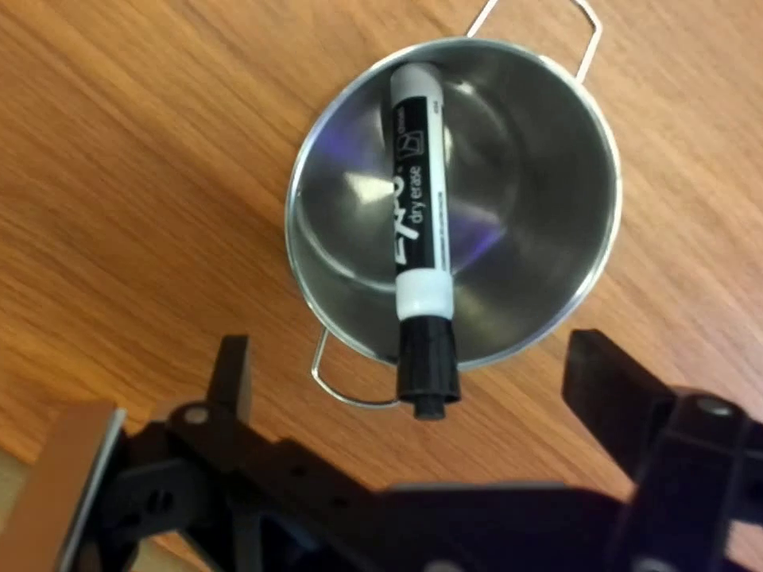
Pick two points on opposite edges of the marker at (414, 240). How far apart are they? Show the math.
True size ≈ 1.6 cm
Opposite edges: (395, 242), (447, 239)
Size in the image = √((447 − 395)² + (242 − 239)²) = 52 px
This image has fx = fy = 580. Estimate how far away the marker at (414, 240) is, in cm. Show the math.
Depth = focal length × true size / size in the image = 580 × 1.6 / 52 = 17.8 cm
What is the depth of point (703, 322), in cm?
26.3
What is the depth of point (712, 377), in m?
0.27
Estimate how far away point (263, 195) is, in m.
0.23
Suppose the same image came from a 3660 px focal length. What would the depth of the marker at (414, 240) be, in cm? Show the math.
Depth = focal length × true size / size in the image = 3660 × 1.6 / 52 = 112.6 cm
